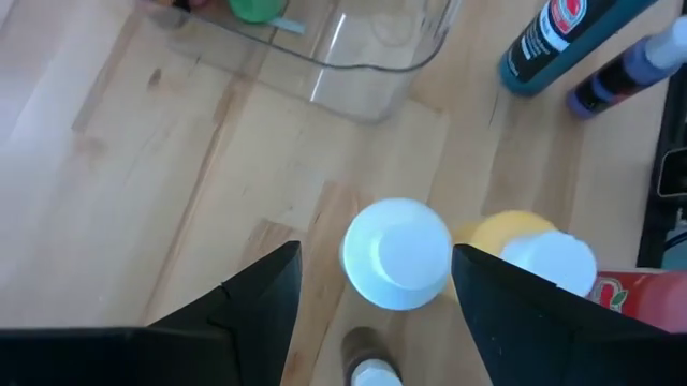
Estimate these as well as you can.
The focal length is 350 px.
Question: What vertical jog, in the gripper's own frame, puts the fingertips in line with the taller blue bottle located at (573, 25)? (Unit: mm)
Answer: Up 84 millimetres.

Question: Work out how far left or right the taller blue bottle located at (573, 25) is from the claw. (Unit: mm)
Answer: Right 139 millimetres.

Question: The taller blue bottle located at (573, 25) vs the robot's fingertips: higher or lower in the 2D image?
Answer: Higher.

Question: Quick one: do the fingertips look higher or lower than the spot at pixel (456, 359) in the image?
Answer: Higher.

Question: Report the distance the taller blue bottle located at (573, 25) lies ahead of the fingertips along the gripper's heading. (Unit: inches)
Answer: 6.1 inches.

